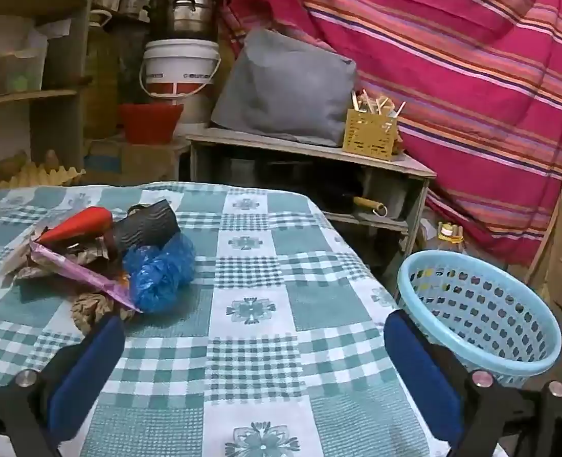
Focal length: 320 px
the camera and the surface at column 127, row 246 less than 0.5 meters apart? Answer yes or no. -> yes
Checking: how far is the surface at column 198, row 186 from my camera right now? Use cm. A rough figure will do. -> That's 60 centimeters.
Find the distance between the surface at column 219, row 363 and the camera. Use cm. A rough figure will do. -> That's 24 centimeters.
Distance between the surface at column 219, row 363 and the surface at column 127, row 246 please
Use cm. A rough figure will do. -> Estimated: 16 centimeters.
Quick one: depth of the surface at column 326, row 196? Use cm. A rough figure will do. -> Roughly 101 centimeters.
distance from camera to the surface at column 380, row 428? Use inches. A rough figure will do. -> Roughly 7 inches.
